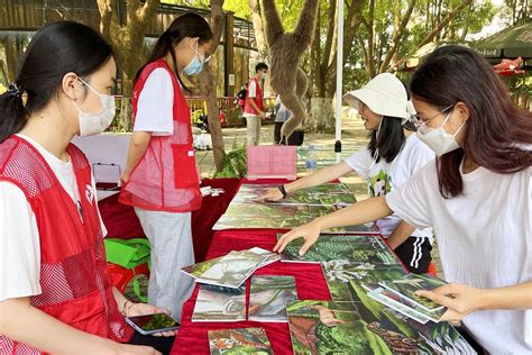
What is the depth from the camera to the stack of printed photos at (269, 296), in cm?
127.1
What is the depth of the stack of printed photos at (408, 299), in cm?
120.1
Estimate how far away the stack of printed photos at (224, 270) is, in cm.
144.9
